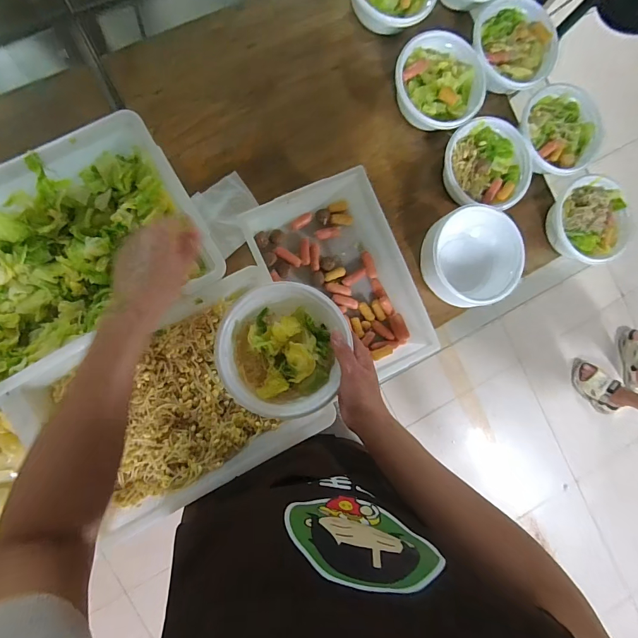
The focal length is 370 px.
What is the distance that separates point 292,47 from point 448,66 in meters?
0.297

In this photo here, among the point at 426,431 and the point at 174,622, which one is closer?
the point at 174,622

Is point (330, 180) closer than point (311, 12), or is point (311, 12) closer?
point (330, 180)

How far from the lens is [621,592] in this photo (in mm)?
1852

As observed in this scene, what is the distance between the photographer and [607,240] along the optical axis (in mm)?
794

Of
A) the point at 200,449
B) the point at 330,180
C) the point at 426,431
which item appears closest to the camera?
the point at 200,449

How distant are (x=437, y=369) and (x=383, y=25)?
1277 mm

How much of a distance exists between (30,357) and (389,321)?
2.033 feet

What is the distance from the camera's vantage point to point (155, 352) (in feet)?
1.851

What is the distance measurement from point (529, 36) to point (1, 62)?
5.888ft

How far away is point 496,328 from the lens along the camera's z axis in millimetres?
1692

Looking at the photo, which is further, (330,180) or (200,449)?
(330,180)

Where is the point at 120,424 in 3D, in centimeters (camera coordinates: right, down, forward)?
(-18.8, 10.1, 32.9)

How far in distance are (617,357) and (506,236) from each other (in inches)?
62.20

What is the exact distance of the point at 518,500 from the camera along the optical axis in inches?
70.65

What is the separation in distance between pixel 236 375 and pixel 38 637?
0.304 metres

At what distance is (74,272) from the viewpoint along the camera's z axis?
0.585 metres

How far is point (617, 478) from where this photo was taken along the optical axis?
1818 mm

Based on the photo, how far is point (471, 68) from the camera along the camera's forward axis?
2.457 feet

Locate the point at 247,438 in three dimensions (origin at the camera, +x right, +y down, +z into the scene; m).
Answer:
(-0.126, 0.209, 0.619)

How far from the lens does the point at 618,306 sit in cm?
186.9

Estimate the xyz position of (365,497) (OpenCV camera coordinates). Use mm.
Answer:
(42, 166, 334)

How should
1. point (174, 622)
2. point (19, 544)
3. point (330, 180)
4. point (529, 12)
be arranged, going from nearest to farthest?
point (174, 622) < point (19, 544) < point (330, 180) < point (529, 12)
